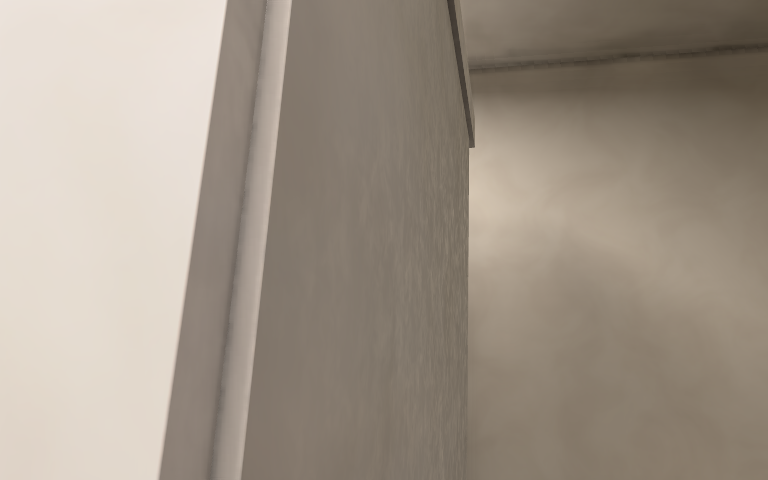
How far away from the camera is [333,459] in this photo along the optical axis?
1.812 ft

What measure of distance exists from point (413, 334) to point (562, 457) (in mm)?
2169

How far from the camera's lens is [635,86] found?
10.717 ft

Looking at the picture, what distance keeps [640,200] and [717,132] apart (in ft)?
1.82

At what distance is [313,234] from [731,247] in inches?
118.96

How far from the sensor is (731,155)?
305.0cm

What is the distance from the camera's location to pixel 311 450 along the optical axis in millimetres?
493

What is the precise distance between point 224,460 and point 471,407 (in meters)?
2.75

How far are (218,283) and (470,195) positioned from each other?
9.786ft

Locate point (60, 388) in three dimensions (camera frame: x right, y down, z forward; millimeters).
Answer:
(-190, 87, 340)

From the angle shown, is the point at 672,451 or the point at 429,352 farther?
the point at 672,451

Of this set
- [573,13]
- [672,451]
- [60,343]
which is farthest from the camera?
[573,13]

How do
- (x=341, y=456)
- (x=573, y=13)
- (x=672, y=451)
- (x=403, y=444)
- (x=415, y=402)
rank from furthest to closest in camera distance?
(x=573, y=13)
(x=672, y=451)
(x=415, y=402)
(x=403, y=444)
(x=341, y=456)

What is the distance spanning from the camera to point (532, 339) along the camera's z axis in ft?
9.84

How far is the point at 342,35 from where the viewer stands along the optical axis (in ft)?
1.98

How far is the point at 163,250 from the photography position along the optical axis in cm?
35.2

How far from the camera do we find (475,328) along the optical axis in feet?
10.09

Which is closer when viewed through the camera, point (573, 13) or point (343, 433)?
point (343, 433)

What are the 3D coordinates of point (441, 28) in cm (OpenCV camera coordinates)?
(15.0, -55.2, 151.4)

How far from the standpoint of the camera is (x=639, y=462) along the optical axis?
8.992ft

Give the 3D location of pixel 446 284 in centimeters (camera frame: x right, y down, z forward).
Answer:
(16.6, 11.8, 154.5)

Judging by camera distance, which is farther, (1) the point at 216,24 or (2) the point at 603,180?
(2) the point at 603,180

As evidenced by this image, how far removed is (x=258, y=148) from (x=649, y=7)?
3069 millimetres
